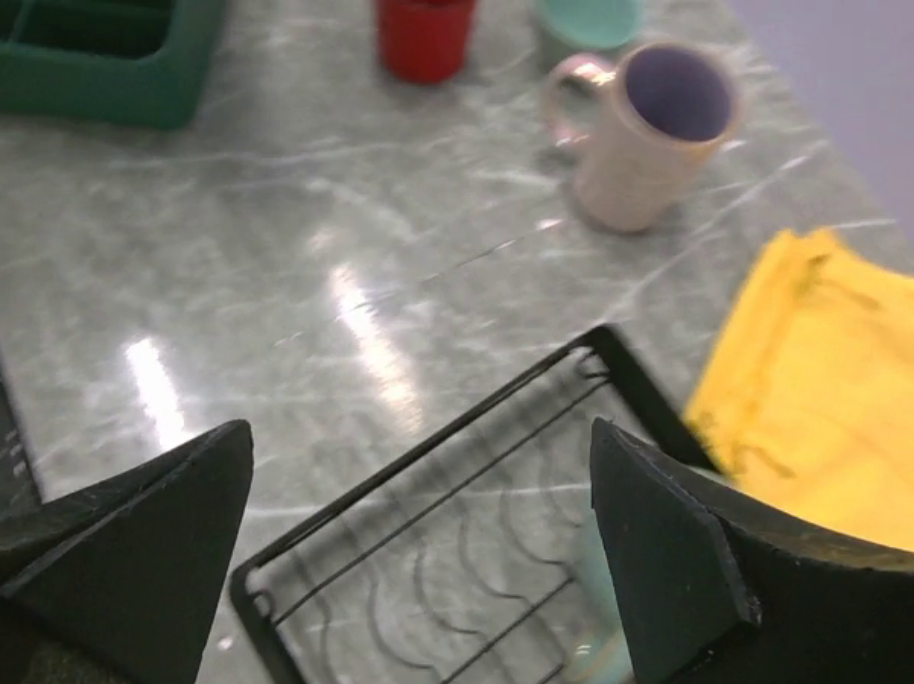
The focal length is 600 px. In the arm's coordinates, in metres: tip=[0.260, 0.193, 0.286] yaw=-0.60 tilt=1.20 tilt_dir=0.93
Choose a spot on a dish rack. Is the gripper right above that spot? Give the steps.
Dish rack: pixel (418, 604)
Spot straight below the gripper: (402, 514)
Error right in the picture ≈ 0.010 m
Error up in the picture ≈ -0.056 m
Picture right, in the arm's axes = (cos(yaw), sin(yaw)) = (cos(-0.60), sin(-0.60)) = (0.825, -0.565)
Picture up, in the arm's axes = (-sin(yaw), cos(yaw)) = (0.565, 0.825)
Move = error right × picture right + error up × picture up = 0.010 × (0.825, -0.565) + (-0.056) × (0.565, 0.825) = (-0.023, -0.052) m
New position = tip + move = (0.260, 0.193) + (-0.023, -0.052) = (0.237, 0.141) m
Distance to move = √((-0.023)² + (-0.052)²) = 0.057 m
Lined up (within 0.02 m)? 0.057 ≥ 0.02, so no
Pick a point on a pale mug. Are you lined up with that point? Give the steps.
Pale mug: pixel (668, 110)
Spot straight below the gripper: (402, 514)
Error right in the picture ≈ 0.190 m
Error up in the picture ≈ 0.286 m
Picture right, in the arm's axes = (cos(yaw), sin(yaw)) = (cos(-0.60), sin(-0.60)) = (0.825, -0.565)
Picture up, in the arm's axes = (-sin(yaw), cos(yaw)) = (0.565, 0.825)
Move = error right × picture right + error up × picture up = 0.190 × (0.825, -0.565) + 0.286 × (0.565, 0.825) = (0.318, 0.129) m
New position = tip + move = (0.260, 0.193) + (0.318, 0.129) = (0.578, 0.322) m
Distance to move = √(0.318² + 0.129²) = 0.343 m
Lined up (within 0.02 m)? 0.343 ≥ 0.02, so no
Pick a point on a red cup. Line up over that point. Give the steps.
Red cup: pixel (422, 34)
Spot straight below the gripper: (402, 514)
Error right in the picture ≈ 0.007 m
Error up in the picture ≈ 0.361 m
Picture right, in the arm's axes = (cos(yaw), sin(yaw)) = (cos(-0.60), sin(-0.60)) = (0.825, -0.565)
Picture up, in the arm's axes = (-sin(yaw), cos(yaw)) = (0.565, 0.825)
Move = error right × picture right + error up × picture up = 0.007 × (0.825, -0.565) + 0.361 × (0.565, 0.825) = (0.210, 0.294) m
New position = tip + move = (0.260, 0.193) + (0.210, 0.294) = (0.470, 0.487) m
Distance to move = √(0.210² + 0.294²) = 0.361 m
Lined up before the move (within 0.02 m)? 0.361 ≥ 0.02, so no
